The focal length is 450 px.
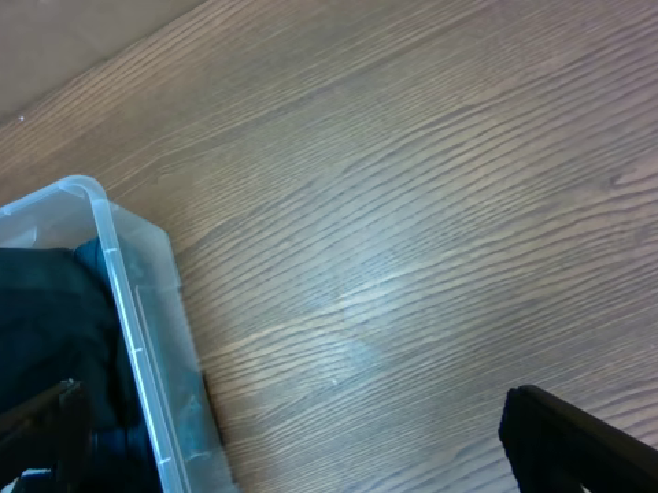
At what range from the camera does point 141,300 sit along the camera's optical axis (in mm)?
350

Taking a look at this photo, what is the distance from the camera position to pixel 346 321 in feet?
1.418

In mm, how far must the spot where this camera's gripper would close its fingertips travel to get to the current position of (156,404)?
264

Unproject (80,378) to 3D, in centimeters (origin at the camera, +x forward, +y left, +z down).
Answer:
(36.1, 21.1, 11.2)

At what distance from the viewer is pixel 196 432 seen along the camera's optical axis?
0.396 meters

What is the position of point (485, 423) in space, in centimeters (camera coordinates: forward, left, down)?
(40.1, -13.7, 15.6)

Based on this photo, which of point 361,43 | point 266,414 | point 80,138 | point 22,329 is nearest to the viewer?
point 22,329

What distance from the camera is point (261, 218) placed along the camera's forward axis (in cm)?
46.0

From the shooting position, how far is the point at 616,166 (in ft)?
1.348

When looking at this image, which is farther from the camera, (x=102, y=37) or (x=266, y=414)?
(x=102, y=37)

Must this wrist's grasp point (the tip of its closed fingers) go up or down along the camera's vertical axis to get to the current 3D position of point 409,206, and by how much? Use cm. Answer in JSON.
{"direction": "up", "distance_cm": 7.4}

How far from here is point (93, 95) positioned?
515 millimetres

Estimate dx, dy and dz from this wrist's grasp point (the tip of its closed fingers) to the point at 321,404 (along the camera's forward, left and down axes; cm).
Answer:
(33.1, 0.0, 11.7)

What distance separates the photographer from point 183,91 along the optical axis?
49.5 cm

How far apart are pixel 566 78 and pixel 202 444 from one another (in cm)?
47.7

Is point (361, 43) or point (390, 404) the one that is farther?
point (361, 43)

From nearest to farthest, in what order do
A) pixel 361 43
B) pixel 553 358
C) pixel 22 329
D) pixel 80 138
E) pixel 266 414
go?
pixel 22 329, pixel 553 358, pixel 266 414, pixel 361 43, pixel 80 138

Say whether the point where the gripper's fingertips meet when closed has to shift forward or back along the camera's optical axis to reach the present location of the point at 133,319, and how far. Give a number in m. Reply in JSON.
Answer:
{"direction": "forward", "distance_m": 0.231}

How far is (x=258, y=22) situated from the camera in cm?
49.0

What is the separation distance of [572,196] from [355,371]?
25.3 cm

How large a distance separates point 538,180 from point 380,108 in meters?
0.163

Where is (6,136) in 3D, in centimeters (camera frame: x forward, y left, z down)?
(53.0, 40.9, -14.0)

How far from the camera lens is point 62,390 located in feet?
0.272

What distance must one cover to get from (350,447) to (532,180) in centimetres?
29.9

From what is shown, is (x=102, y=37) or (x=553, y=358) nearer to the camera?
(x=553, y=358)

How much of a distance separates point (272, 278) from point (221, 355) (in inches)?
3.71

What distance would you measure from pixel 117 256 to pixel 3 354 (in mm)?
146
